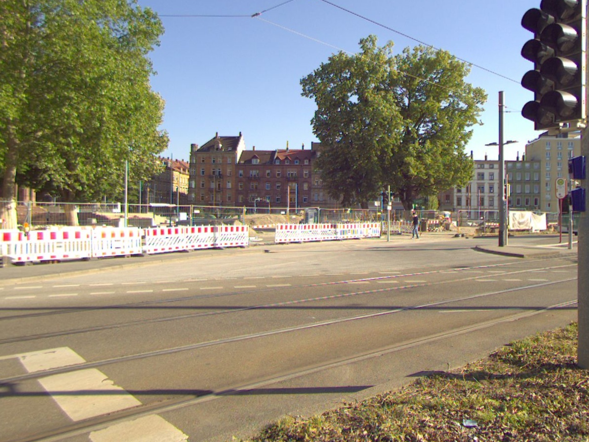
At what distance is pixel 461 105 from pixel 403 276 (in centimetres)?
5397

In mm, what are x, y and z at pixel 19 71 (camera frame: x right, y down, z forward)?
(-16499, -8658, 30276)

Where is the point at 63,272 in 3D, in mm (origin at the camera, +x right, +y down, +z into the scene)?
(-5908, 1255, 13017)

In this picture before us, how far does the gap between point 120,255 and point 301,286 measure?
394 inches

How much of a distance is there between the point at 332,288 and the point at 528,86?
5964 millimetres

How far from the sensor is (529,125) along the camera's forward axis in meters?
4.43

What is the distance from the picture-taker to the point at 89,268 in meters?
13.8

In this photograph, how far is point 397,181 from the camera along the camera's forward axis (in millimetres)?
55287

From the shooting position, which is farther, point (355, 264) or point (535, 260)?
point (535, 260)

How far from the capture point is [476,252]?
1822cm

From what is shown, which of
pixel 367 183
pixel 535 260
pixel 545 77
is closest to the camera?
pixel 545 77

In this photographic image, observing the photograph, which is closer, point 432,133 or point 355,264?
point 355,264

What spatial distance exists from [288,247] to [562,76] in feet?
64.1

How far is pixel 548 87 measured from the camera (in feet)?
13.2

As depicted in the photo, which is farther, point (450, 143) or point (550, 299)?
point (450, 143)

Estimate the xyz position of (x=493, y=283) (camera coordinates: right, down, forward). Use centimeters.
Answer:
(427, 130, 1024)

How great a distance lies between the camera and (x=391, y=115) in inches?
1901

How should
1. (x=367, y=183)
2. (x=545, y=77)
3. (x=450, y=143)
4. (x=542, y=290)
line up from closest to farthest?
1. (x=545, y=77)
2. (x=542, y=290)
3. (x=367, y=183)
4. (x=450, y=143)

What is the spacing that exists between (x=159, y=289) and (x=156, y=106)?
1373 inches

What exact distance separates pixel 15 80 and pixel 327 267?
2634 cm

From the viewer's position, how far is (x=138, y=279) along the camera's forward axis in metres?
11.4

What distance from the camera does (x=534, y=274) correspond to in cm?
1163

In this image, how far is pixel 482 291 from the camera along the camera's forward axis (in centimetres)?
924
